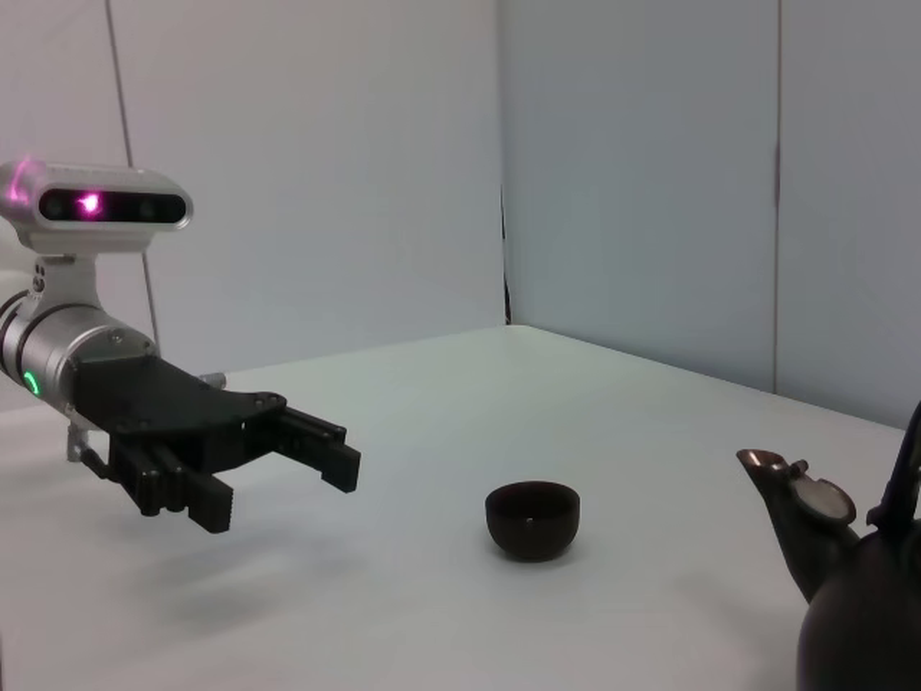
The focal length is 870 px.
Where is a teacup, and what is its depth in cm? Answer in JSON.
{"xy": [533, 517], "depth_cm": 47.7}
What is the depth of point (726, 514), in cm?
50.6
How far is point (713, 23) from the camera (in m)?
0.719
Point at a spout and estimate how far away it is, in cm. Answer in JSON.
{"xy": [783, 495], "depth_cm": 32.4}
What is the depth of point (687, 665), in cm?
36.6
